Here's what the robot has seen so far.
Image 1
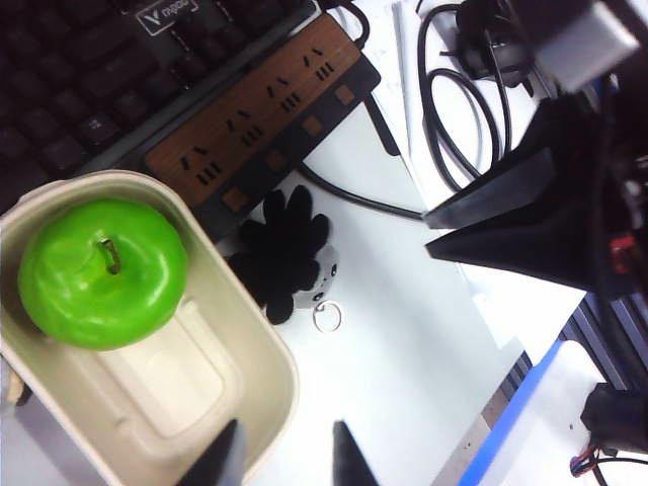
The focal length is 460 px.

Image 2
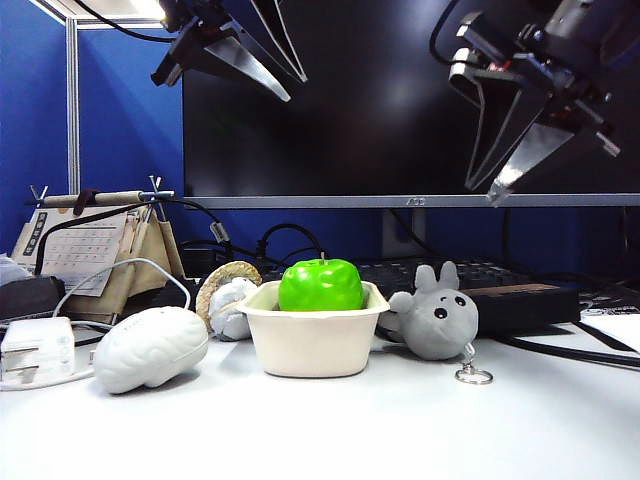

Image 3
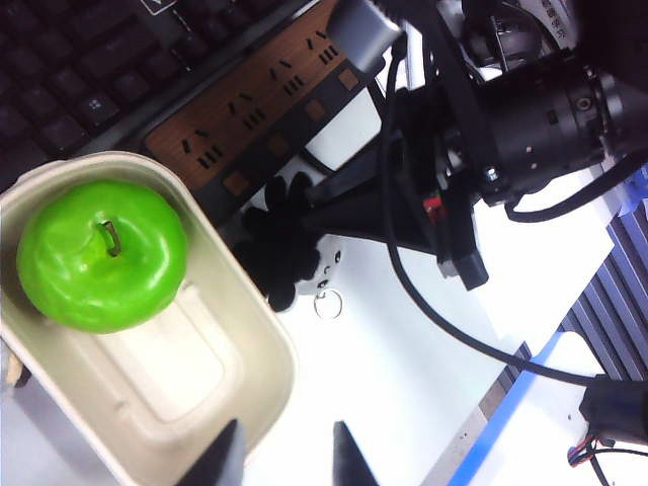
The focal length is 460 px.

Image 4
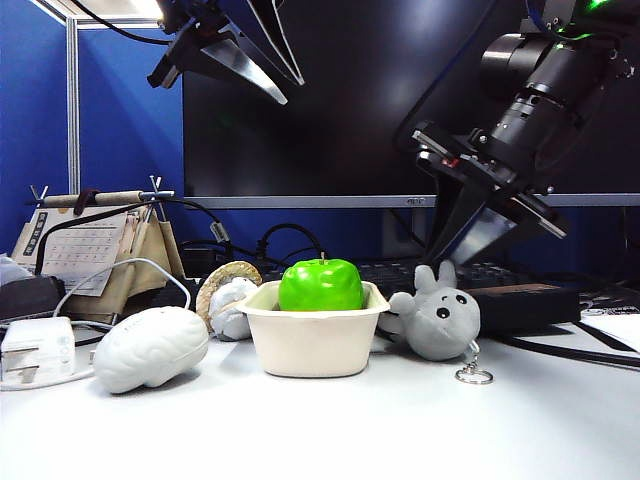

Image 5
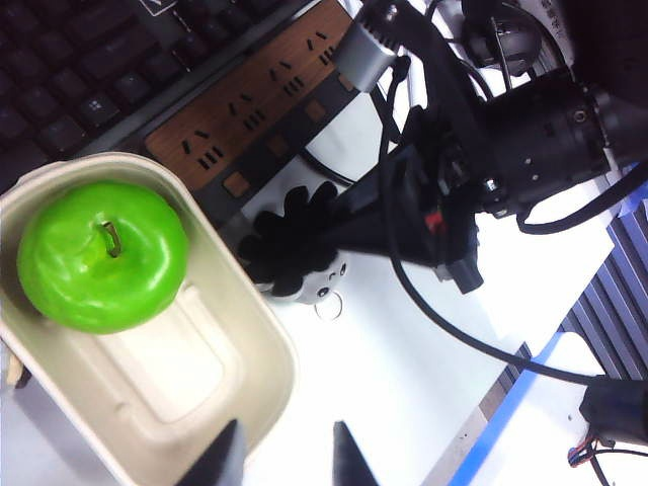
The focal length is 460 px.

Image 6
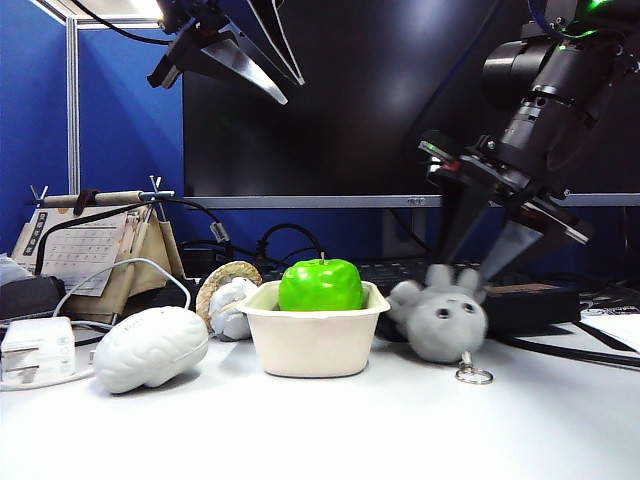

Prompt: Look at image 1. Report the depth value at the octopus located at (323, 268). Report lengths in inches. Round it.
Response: 12 inches.

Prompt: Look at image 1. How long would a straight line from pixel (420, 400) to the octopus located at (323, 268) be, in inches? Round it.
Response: 7 inches.

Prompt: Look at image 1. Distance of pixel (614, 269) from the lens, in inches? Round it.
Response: 8 inches.

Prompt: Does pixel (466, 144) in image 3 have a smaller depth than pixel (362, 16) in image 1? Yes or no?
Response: Yes.

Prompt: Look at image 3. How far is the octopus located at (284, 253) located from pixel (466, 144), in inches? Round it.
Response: 5 inches.

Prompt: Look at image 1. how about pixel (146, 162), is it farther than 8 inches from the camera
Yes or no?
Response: Yes.

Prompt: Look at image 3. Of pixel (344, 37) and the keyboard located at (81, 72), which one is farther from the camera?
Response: The keyboard located at (81, 72).

